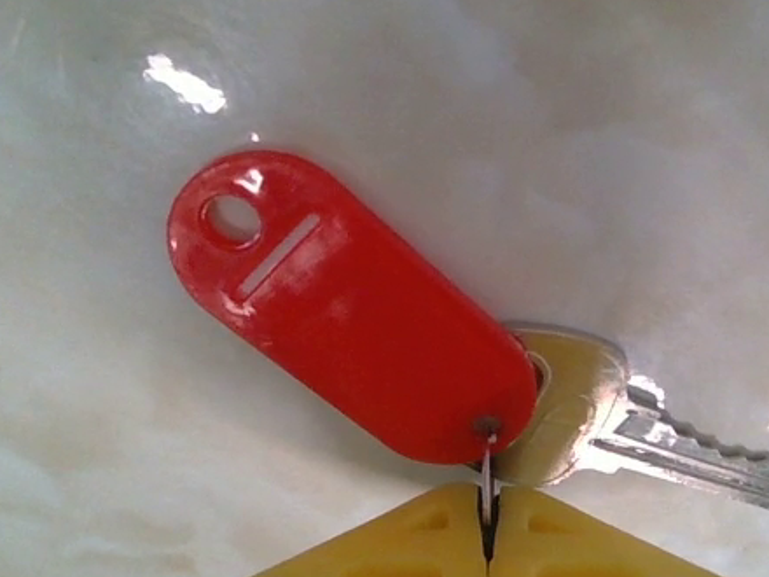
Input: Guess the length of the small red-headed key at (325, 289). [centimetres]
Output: 4.9 centimetres or so.
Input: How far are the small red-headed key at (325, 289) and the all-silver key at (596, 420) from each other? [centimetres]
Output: approx 4.0 centimetres
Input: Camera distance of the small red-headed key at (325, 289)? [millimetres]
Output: Maybe 77 millimetres.
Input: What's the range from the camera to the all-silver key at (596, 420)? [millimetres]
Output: Depth: 91 millimetres.
